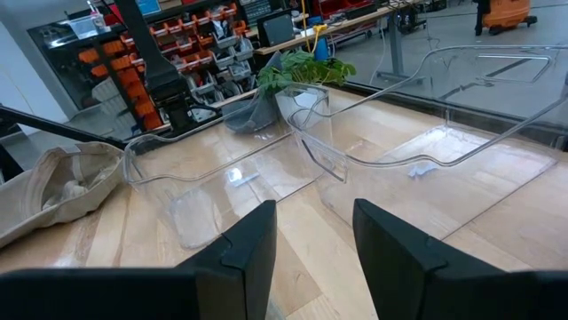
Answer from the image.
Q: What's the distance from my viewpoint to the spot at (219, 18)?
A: Maybe 224 cm.
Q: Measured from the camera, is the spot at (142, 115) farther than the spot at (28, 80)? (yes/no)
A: no
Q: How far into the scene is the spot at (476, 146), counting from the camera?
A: Roughly 35 cm.
